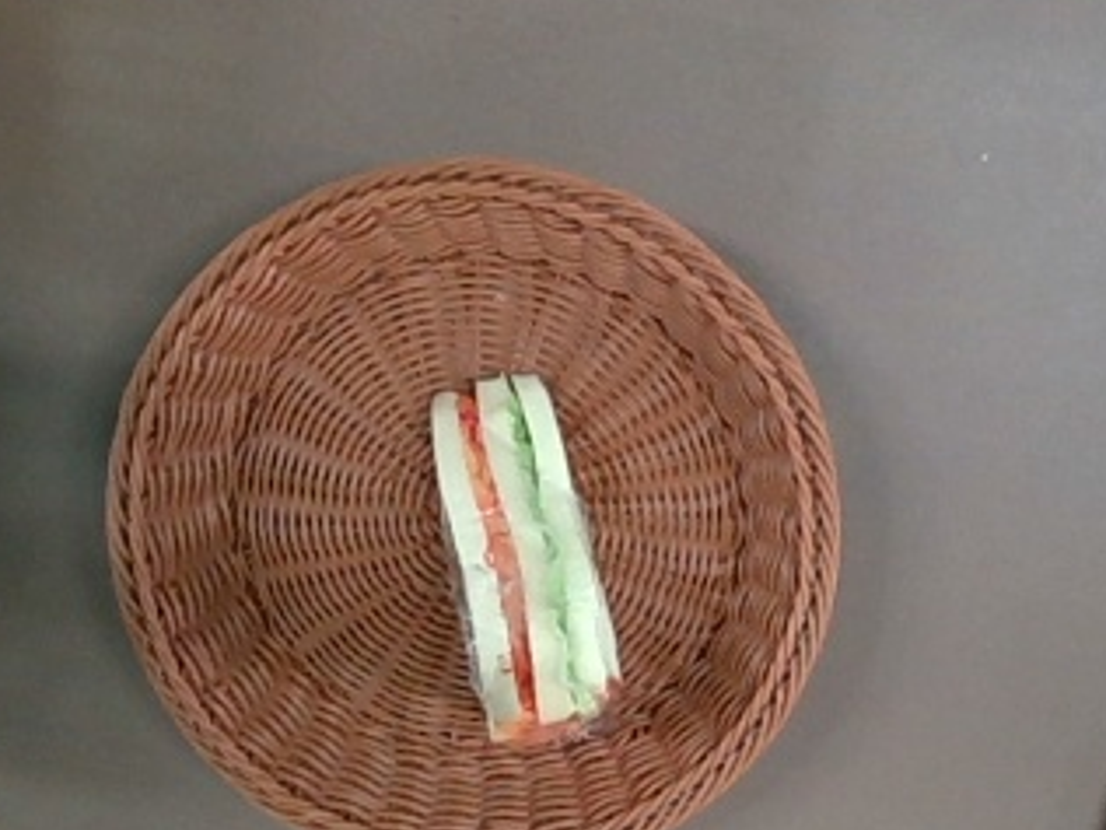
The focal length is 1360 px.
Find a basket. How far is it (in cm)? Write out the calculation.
Location: (264, 632)
Edges: (106, 520), (838, 520)
Apparent span = 838 − 106 = 732 px
Physical span ≈ 29.5 cm
Depth = focal length × physical span ÷ apparent span = 1360 × 29.5 ÷ 732 = 54.8 cm
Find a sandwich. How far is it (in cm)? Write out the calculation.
Location: (523, 558)
Edges: (457, 569), (590, 537)
Apparent span = √((590 − 457)² + (569 − 537)²) = 137 px
Physical span ≈ 5.1 cm
Depth = focal length × physical span ÷ apparent span = 1360 × 5.1 ÷ 137 = 50.6 cm
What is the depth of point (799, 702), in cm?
61.0
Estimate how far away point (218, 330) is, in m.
0.543
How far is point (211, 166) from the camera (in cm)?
57.2
